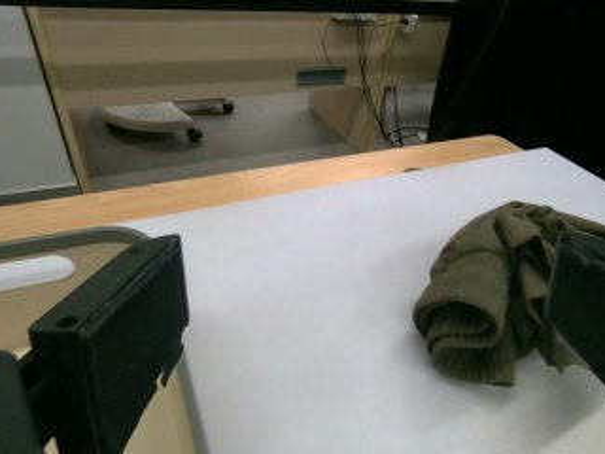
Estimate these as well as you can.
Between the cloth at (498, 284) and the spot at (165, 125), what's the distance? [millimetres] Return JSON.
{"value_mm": 1741}
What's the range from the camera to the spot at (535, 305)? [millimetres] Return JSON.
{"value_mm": 271}
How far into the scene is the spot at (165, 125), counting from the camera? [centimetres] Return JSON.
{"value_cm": 178.3}
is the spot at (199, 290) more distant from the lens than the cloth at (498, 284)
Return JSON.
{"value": true}
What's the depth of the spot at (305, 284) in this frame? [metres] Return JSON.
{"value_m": 0.378}
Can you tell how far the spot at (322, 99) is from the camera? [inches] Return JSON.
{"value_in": 82.3}
